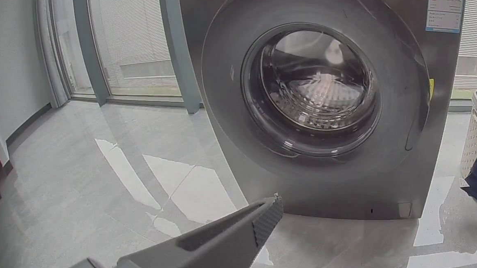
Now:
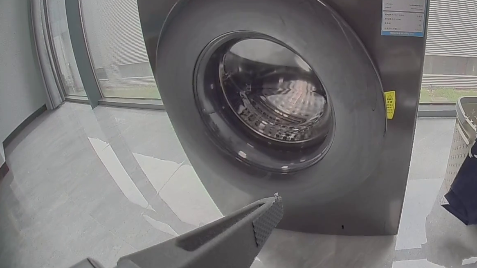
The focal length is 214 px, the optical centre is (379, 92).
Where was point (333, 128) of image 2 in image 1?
[377, 113]
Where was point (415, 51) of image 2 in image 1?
[452, 46]
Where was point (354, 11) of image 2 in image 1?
[403, 9]
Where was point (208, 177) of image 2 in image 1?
[241, 167]
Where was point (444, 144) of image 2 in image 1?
[456, 137]
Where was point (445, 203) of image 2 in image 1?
[465, 186]
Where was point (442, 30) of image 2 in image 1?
hidden
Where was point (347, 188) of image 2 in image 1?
[382, 170]
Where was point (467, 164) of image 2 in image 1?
out of view
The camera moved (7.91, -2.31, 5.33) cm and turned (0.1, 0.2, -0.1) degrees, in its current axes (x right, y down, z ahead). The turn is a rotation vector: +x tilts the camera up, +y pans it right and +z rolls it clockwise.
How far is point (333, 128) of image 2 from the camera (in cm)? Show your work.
Same point in image 1: (377, 113)
Lens distortion: small
Corrected for the turn = (377, 113) rotated by (-0.1, -0.2, 0.1) degrees = (376, 113)
Parallax in x = 376 - 333 = 43 px
Pixels from centre = 376 - 379 = -3 px
Depth = (focal length * move right - pixels from centre * move ahead) / parallax = (214 * 7.91 - (-3) * 5.33) / 43 = (1692.74 - (-15.99)) / 43 = 1708.73 / 43 = 39.7 cm
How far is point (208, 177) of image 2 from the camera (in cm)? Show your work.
Same point in image 1: (241, 167)
Lens distortion: too large to triangulate
Estimated depth: about 47.5 cm
